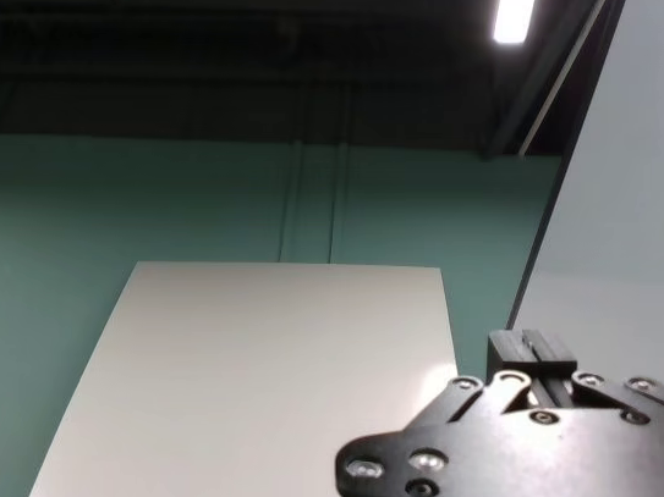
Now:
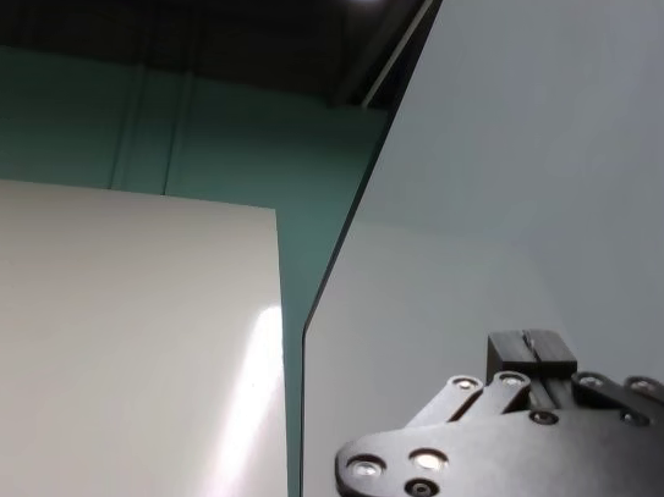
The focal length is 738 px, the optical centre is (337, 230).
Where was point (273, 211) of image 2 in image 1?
[438, 270]
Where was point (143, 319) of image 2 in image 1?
[320, 387]
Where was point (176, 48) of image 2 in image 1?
[330, 121]
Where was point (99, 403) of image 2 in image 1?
[286, 474]
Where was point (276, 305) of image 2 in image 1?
[449, 362]
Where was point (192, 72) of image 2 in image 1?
[346, 142]
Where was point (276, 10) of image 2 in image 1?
[423, 72]
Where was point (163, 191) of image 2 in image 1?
[328, 259]
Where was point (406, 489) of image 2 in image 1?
moved
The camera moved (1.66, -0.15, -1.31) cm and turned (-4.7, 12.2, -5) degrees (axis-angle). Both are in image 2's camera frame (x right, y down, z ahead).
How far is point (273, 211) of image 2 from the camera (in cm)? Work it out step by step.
Same point in image 1: (438, 270)
Lens distortion: small
Corrected for the turn = (438, 270) rotated by (4.7, -12.2, 5) degrees = (279, 211)
Parallax in x = 279 - 273 = 6 px, too small to triangulate
Estimated depth ≈ 200.9 cm
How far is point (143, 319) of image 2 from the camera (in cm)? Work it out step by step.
Same point in image 1: (320, 387)
Lens distortion: small
Corrected for the turn = (320, 387) rotated by (4.7, -12.2, 5) degrees = (150, 319)
Parallax in x = 150 - 143 = 7 px, too small to triangulate
Estimated depth ≈ 160.5 cm
